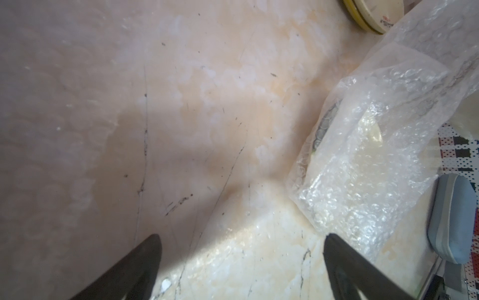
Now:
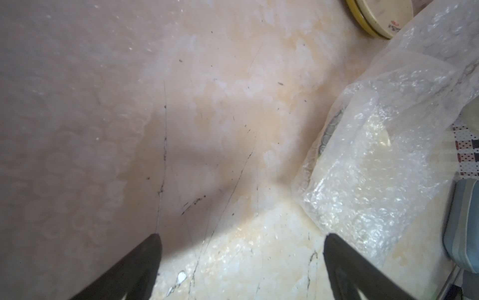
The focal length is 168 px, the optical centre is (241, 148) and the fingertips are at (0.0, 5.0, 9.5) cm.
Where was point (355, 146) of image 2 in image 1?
[348, 142]
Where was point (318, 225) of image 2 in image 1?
[313, 223]
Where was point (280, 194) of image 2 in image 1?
[273, 191]
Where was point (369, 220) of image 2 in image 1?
[362, 216]
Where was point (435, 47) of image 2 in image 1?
[430, 44]
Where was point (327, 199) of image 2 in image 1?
[322, 196]
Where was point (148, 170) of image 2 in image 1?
[125, 166]
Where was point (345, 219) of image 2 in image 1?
[339, 216]
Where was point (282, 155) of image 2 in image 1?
[275, 150]
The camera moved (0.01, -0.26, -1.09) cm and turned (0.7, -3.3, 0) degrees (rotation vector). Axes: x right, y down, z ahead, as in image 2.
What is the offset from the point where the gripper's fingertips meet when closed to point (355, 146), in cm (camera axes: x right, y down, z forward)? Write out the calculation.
Match in image 1: (348, 142)
Lens distortion: small
With the camera's turn undone = (348, 142) rotated by (-0.7, 3.3, 0) degrees = (362, 144)
Disparity in x = 362 - 355 = 7 px, too small to triangulate
Depth ≈ 15.9 cm
Right of the camera = (x - centre x) · depth / focal length = (355 - 241) · 15.9 / 168 = 10.8 cm
Down from the camera = (y - centre y) · depth / focal length = (146 - 148) · 15.9 / 168 = -0.2 cm
Offset = (right, down, depth) - fingertips = (10.8, -0.2, 15.9) - (0.0, 5.0, 9.5) = (10.8, -5.2, 6.4) cm
Is that point where the fingertips would close? no
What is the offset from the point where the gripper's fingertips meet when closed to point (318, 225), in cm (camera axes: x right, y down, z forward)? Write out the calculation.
Match in image 1: (313, 223)
Lens distortion: small
With the camera's turn undone = (313, 223) rotated by (-0.7, 3.3, 0) degrees = (325, 228)
Disparity in x = 325 - 318 = 7 px, too small to triangulate
Depth ≈ 14.8 cm
Right of the camera ≈ 6.8 cm
Down from the camera ≈ 6.3 cm
Offset = (right, down, depth) - fingertips = (6.8, 6.3, 14.8) - (0.0, 5.0, 9.5) = (6.8, 1.3, 5.3) cm
Is that point where the fingertips would close? no
